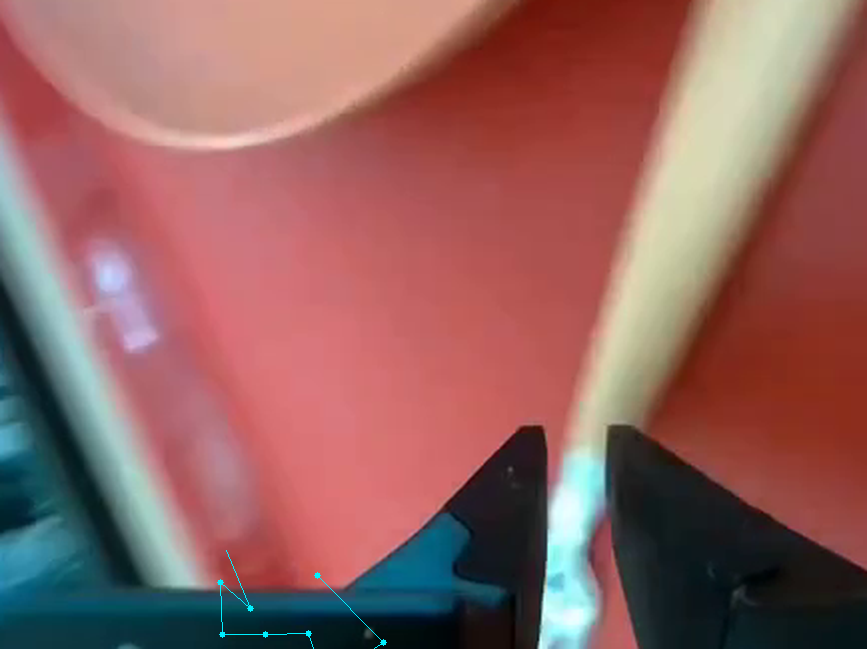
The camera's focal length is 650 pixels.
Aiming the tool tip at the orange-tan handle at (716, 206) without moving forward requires 2.0cm to the right and 4.3cm up.
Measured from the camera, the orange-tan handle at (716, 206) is 9.8cm away.
